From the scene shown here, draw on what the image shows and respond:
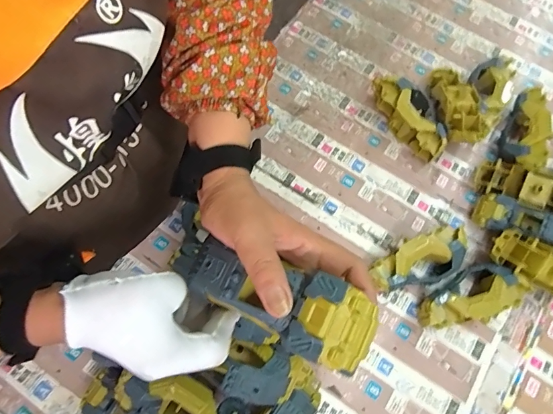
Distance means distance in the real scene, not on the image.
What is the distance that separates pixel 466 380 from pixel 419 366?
0.223 feet

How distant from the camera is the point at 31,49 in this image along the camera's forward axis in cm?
20.0

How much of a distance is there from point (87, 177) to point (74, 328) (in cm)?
12.5

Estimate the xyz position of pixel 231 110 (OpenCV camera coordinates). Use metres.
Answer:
(-0.037, -0.081, 0.329)

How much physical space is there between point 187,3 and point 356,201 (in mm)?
422

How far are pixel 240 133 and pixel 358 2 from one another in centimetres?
64.1

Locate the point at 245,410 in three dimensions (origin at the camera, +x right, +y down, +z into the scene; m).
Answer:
(-0.037, 0.240, 0.464)

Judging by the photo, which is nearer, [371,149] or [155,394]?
[155,394]

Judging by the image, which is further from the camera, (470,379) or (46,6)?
(470,379)

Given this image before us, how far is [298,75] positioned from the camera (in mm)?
740

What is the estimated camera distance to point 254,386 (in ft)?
1.399

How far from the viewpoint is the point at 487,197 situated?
63.1cm

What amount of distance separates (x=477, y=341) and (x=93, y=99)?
60.1cm

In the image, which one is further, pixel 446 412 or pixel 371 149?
pixel 371 149

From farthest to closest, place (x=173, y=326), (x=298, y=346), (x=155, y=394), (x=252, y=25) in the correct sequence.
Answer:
(x=155, y=394) > (x=252, y=25) > (x=173, y=326) > (x=298, y=346)

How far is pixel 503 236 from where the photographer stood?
0.570 metres

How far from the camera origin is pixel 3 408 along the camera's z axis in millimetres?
517

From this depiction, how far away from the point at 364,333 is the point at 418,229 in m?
0.419

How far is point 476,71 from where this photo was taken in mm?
735

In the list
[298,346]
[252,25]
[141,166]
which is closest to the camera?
[298,346]

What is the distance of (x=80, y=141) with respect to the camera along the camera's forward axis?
10.40 inches

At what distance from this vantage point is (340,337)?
0.260 m

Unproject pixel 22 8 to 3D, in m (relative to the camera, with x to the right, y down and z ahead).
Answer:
(-0.123, -0.096, 0.190)
